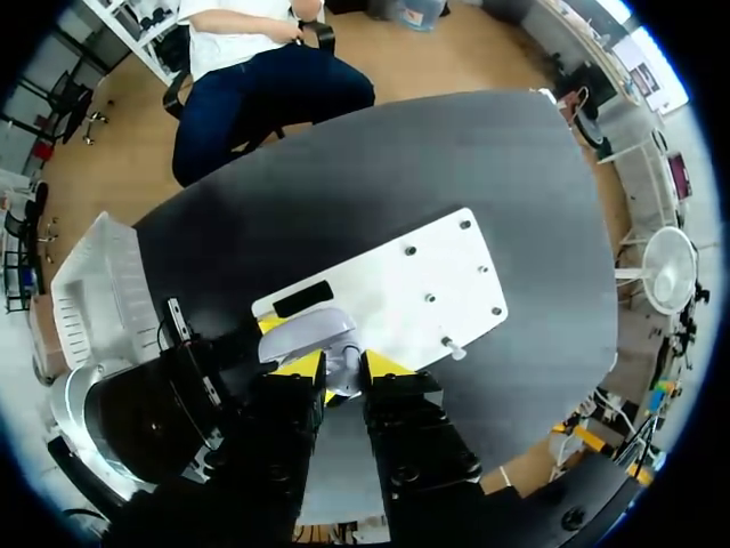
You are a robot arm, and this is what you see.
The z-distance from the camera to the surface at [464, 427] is 11 inches.
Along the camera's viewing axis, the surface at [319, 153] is 11 inches out.
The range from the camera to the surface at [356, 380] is 5 inches.
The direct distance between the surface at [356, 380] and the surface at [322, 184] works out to 9 inches.
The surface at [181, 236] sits 11 inches from the camera.
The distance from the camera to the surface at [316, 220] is 11 inches.
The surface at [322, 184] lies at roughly 11 inches from the camera.
